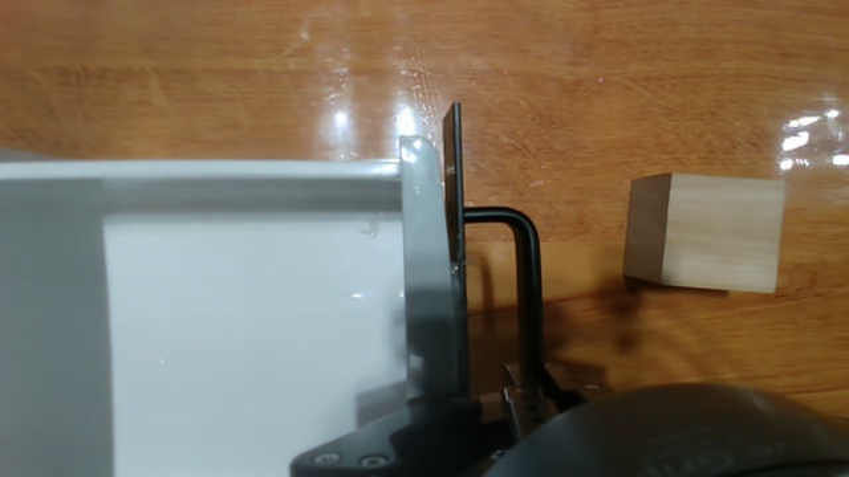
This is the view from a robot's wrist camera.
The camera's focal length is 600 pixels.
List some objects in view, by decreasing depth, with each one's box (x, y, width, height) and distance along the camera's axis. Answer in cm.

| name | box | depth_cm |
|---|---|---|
| wooden block | [623, 174, 162, 119] | 31.0 |
| white plastic bin | [0, 160, 407, 317] | 25.3 |

